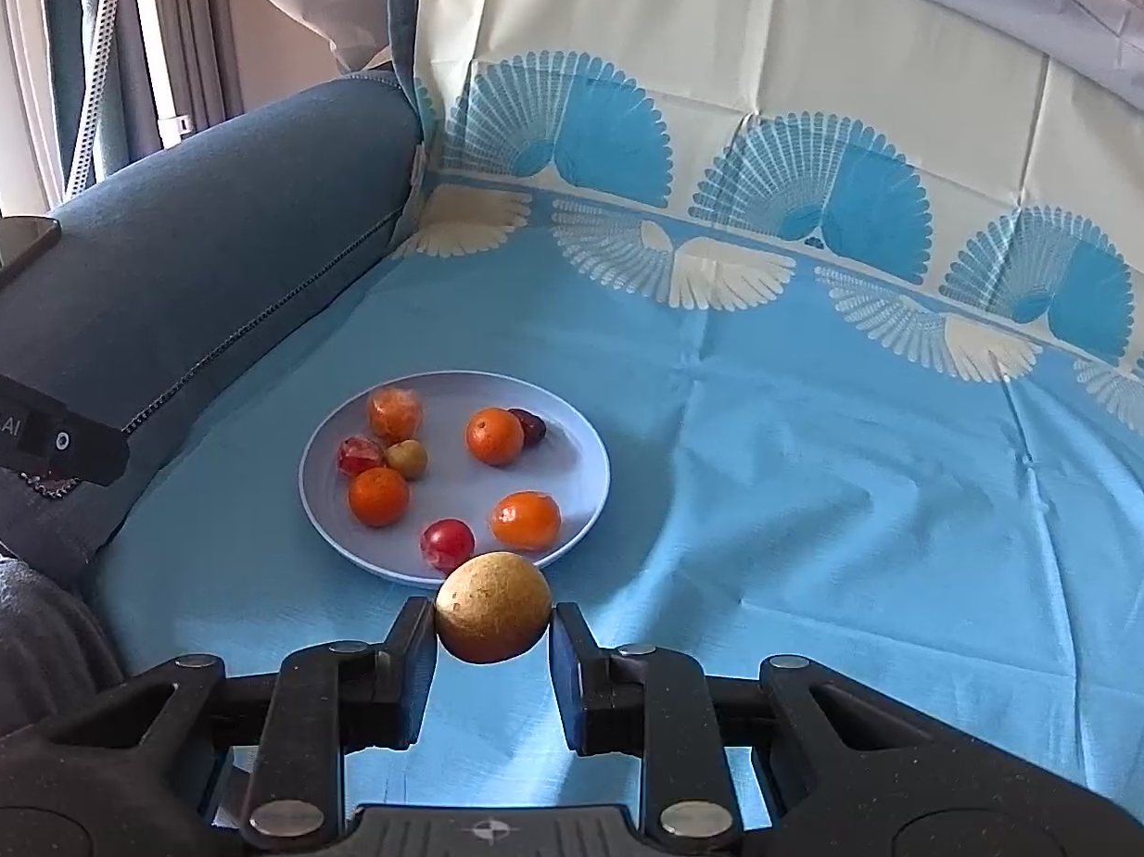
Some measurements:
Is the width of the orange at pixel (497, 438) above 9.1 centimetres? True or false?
false
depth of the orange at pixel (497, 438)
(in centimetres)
46.0 centimetres
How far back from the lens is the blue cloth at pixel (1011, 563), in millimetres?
395 millimetres
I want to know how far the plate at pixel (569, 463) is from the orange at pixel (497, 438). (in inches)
2.0 inches
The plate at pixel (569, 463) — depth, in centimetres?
46.3 centimetres
